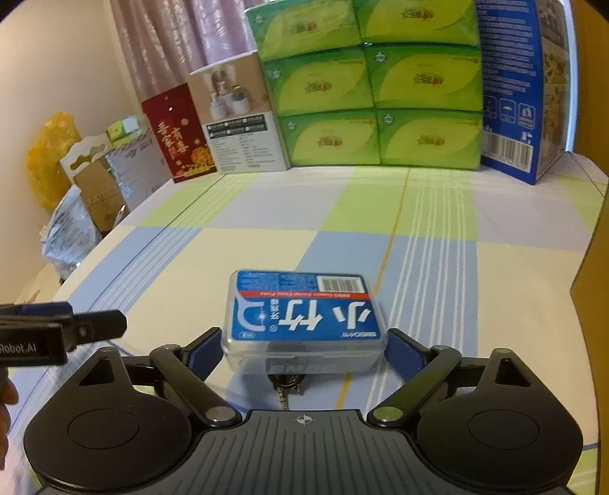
Q1. Which is farther out, the checked tablecloth at 437,266 or the blue label at 304,320?
A) the checked tablecloth B) the blue label
A1. A

Q2. Which is farther out, the spot at pixel 396,158 or the spot at pixel 150,198?
A) the spot at pixel 150,198 B) the spot at pixel 396,158
A2. A

Q3. Which is farther out, the spot at pixel 423,322 or the spot at pixel 488,187?
A) the spot at pixel 488,187 B) the spot at pixel 423,322
A3. A

Q4. Which is farther out, the spot at pixel 480,130 or the spot at pixel 110,246?
A) the spot at pixel 110,246 B) the spot at pixel 480,130
A4. A

Q5. Compute the depth of the spot at pixel 98,388 in camera coordinates.
A) 10 centimeters B) 17 centimeters C) 3 centimeters D) 6 centimeters
A5. D

